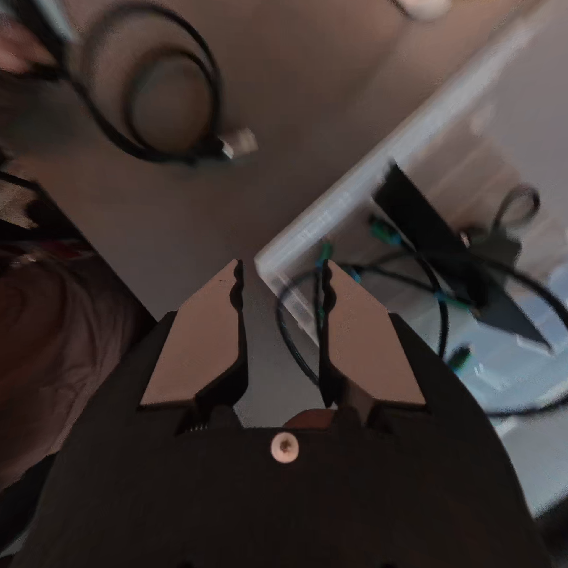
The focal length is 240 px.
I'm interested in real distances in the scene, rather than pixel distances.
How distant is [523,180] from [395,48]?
202 millimetres

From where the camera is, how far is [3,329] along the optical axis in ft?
1.002

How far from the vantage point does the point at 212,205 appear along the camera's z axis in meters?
0.291

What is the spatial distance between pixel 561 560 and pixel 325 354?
43.4 cm

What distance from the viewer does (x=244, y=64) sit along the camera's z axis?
279mm

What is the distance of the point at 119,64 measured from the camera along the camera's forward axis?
11.51 inches

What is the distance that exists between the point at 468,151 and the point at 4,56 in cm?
49.2

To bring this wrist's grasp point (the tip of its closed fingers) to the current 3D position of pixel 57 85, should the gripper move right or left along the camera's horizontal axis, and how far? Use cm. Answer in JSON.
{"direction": "left", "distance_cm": 28.5}

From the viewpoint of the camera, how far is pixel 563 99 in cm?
25.2

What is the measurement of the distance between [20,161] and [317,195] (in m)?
0.386

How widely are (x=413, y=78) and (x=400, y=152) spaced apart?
14.0cm

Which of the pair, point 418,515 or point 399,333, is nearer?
point 418,515

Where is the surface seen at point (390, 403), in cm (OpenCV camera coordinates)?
(2.8, 3.1, 6.2)

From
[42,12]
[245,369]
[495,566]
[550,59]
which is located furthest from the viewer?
[550,59]

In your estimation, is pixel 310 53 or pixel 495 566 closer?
pixel 495 566

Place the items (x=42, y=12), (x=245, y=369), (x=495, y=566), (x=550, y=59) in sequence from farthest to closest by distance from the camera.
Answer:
(x=550, y=59)
(x=42, y=12)
(x=245, y=369)
(x=495, y=566)

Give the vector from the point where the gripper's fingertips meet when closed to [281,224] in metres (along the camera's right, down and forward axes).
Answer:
(-0.002, -0.057, 0.132)

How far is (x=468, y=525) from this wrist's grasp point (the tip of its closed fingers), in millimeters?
129

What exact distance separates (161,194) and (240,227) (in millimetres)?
109

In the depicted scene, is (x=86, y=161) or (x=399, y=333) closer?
(x=399, y=333)

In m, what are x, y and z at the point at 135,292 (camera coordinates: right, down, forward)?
(-0.190, 0.011, 0.304)

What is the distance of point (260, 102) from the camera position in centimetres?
28.0

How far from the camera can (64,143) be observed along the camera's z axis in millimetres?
303

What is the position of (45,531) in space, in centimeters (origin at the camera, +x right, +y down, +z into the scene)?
(-4.2, 4.4, 4.2)

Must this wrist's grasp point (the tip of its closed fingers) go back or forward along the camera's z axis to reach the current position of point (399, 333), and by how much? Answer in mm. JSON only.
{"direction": "back", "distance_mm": 69}

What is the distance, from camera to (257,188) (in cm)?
28.5

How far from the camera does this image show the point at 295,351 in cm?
22.0
